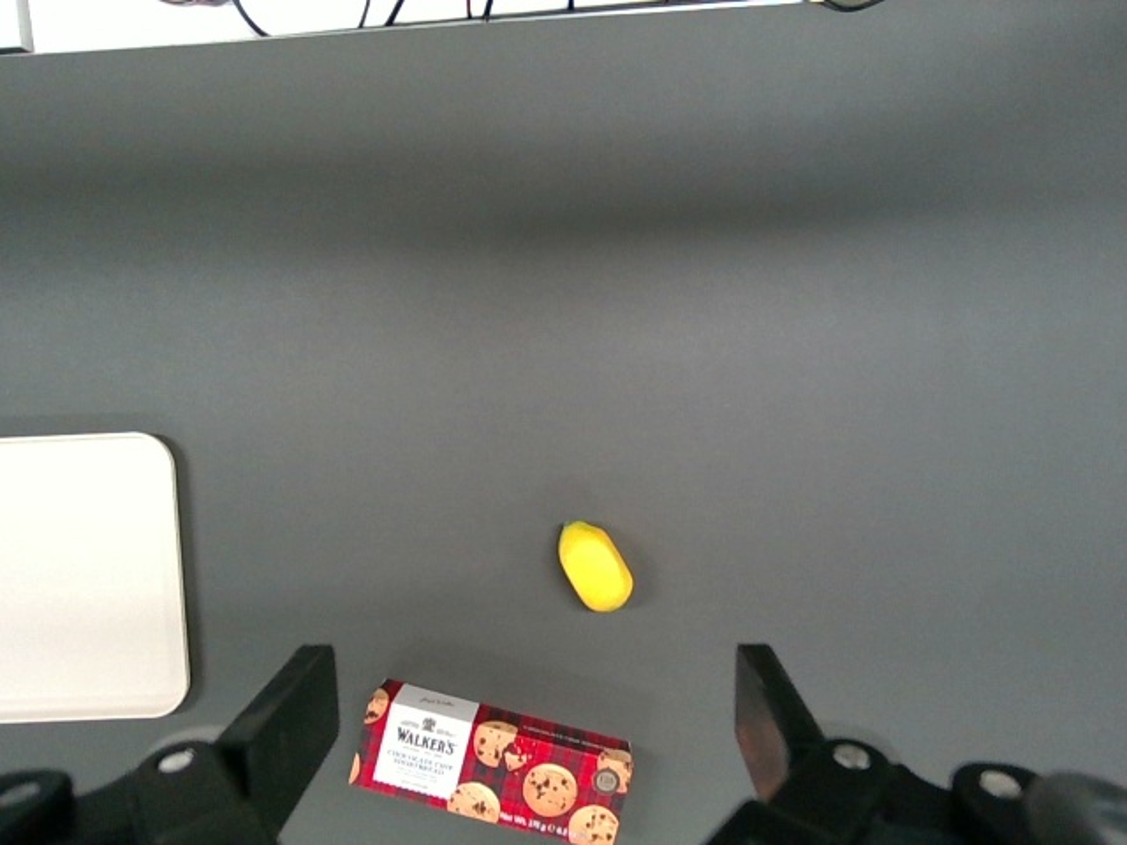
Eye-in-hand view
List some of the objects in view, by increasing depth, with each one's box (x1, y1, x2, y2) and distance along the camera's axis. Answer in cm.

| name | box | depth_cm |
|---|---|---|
| yellow toy lemon | [558, 521, 634, 613] | 56.1 |
| red cookie box | [349, 680, 634, 845] | 56.1 |

